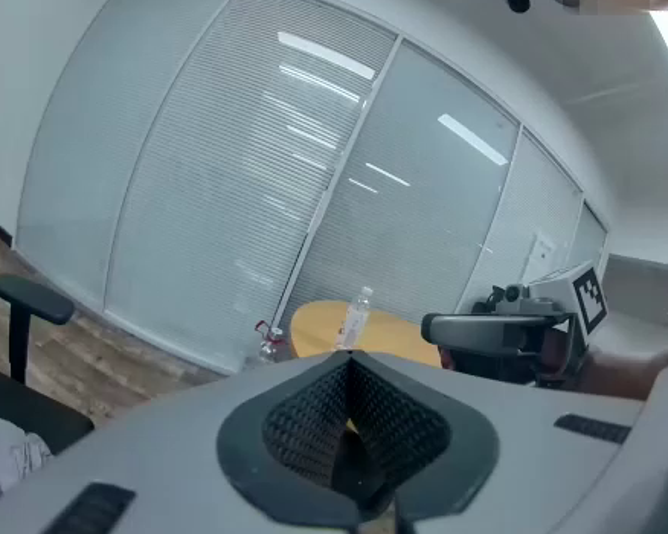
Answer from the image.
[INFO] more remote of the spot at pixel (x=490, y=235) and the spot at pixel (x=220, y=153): the spot at pixel (x=490, y=235)
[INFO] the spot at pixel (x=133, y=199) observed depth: 106.4cm
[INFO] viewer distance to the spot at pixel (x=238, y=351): 134.6cm
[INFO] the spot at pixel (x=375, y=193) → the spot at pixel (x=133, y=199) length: 140.6cm
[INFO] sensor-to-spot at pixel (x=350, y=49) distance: 103.7cm
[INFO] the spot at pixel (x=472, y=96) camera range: 116.5cm
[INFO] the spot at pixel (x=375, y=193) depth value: 123.8cm
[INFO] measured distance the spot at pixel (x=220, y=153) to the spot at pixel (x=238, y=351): 115.1cm
